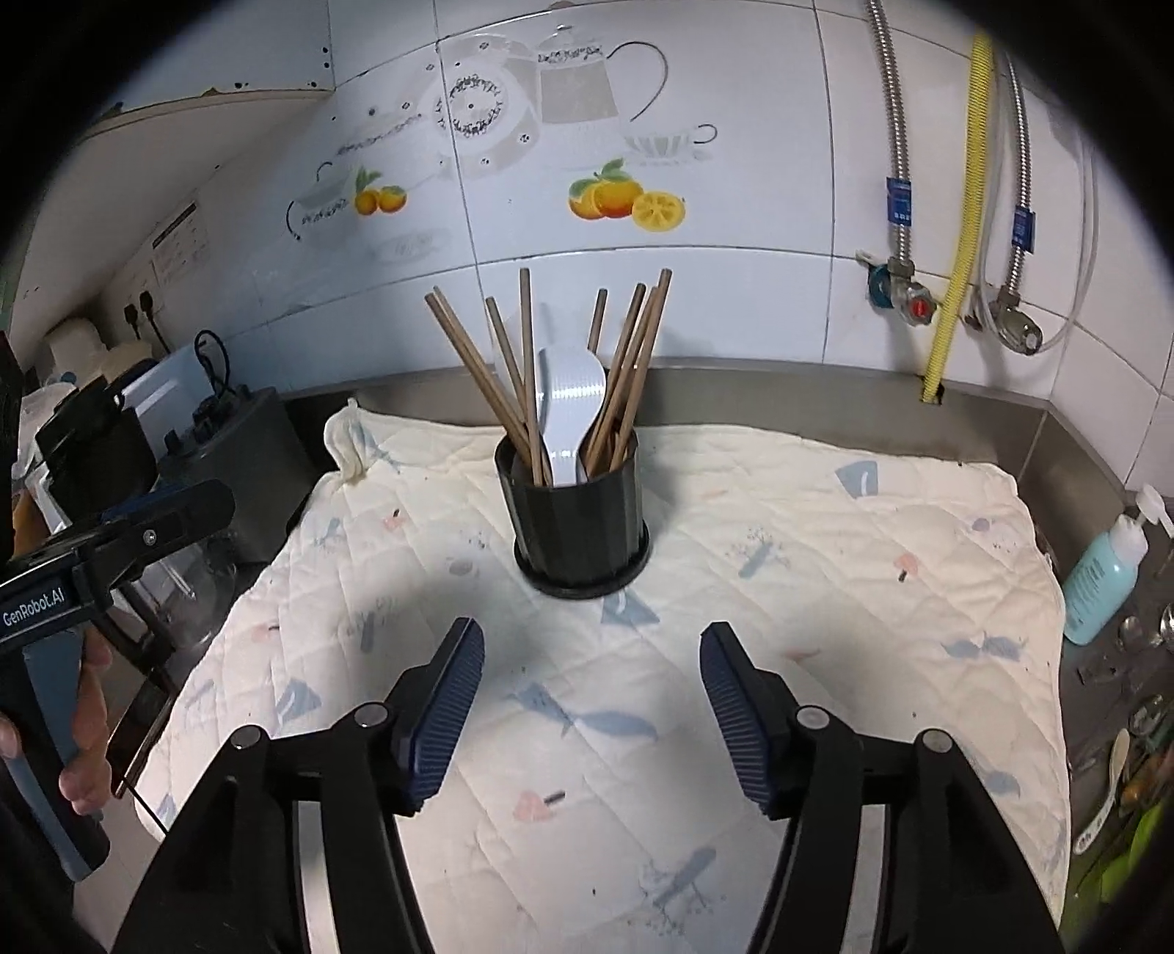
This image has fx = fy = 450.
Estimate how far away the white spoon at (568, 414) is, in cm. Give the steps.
True span ≈ 4.6 cm
Edge pixels: (538, 417), (598, 412)
Span in the image = √((598 − 538)² + (417 − 412)²) = 60 px
Depth = focal length × true span / span in the image = 450 × 4.6 / 60 = 34.5 cm
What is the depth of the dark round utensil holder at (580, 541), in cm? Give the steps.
True span ≈ 9.5 cm
Edge pixels: (512, 523), (641, 507)
Span in the image = √((641 − 512)² + (523 − 507)²) = 130 px
Depth = focal length × true span / span in the image = 450 × 9.5 / 130 = 32.9 cm
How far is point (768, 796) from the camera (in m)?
0.061
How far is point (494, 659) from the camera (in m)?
0.311
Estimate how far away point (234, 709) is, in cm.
27.3
